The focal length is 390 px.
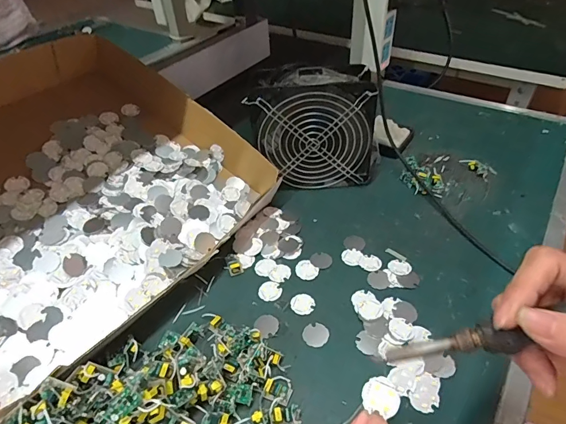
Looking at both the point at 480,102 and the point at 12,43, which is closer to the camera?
the point at 480,102

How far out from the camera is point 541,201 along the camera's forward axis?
49.2 centimetres

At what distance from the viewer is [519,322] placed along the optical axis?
20.2cm

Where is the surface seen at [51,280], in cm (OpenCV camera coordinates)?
(-23.5, 7.0, 40.4)

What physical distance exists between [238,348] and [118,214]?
0.214 m

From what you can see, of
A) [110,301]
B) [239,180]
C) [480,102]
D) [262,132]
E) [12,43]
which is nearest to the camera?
[110,301]

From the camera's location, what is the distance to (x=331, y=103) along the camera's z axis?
0.453 meters

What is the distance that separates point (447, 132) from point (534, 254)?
45.8 centimetres

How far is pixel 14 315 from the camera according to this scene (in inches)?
14.86

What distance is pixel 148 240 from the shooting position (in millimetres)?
439

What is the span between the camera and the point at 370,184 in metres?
0.535

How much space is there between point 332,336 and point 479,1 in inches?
42.98

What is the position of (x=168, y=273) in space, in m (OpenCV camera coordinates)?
(-0.122, 0.066, 0.421)

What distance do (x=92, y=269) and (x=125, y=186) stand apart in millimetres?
112

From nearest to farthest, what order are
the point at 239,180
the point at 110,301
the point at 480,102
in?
the point at 110,301, the point at 239,180, the point at 480,102

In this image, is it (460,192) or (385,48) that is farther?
(385,48)

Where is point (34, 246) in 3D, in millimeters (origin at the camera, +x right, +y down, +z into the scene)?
(-262, 37, 420)

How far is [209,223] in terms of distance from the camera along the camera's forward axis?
0.470 metres

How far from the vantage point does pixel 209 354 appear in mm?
370

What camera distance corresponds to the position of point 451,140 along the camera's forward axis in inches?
24.05

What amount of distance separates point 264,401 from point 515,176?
44.3cm

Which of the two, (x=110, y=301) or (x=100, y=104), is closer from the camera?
(x=110, y=301)

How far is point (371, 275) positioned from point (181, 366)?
0.216 m
